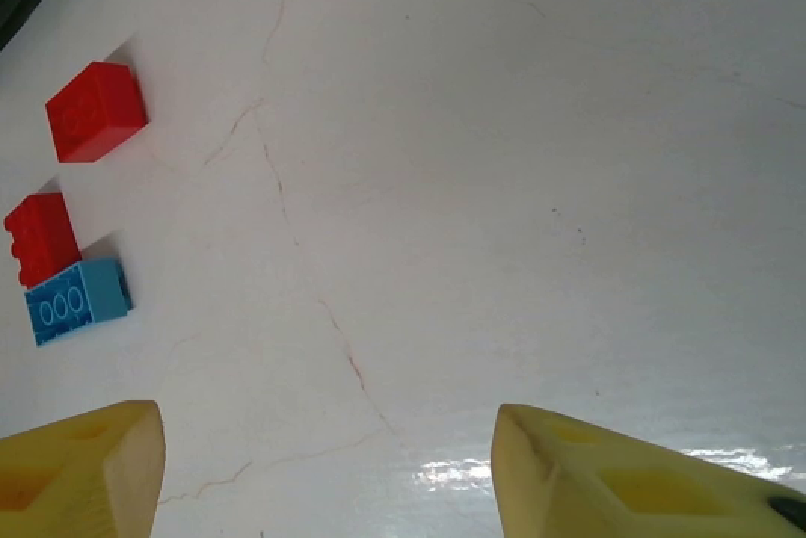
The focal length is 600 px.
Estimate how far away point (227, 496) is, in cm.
27.1
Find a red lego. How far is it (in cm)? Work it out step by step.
Location: (97, 112)
Endpoints: (71, 82), (115, 145)
Apparent span = sqrt((115 - 71)^2 + (145 - 82)^2) = 77 px
True span: about 3.6 cm
Distance from the camera = focal length * true span / apparent span = 600 * 3.6 / 77 = 28.1 cm
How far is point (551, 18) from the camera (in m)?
0.17
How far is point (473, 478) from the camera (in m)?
0.19
